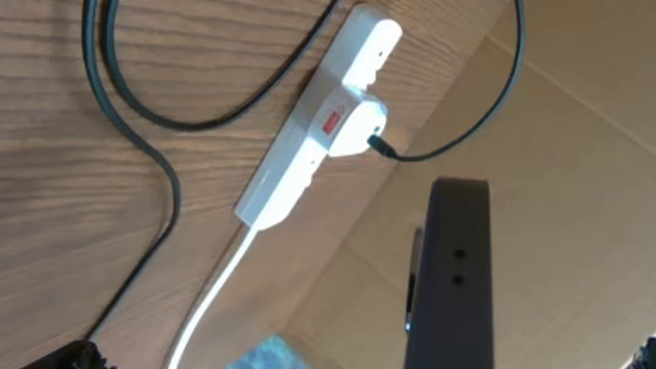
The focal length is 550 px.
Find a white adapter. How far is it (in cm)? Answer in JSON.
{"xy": [339, 114], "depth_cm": 40.7}
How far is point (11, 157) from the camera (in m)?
0.242
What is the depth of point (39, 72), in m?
0.225
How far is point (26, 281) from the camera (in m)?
0.306
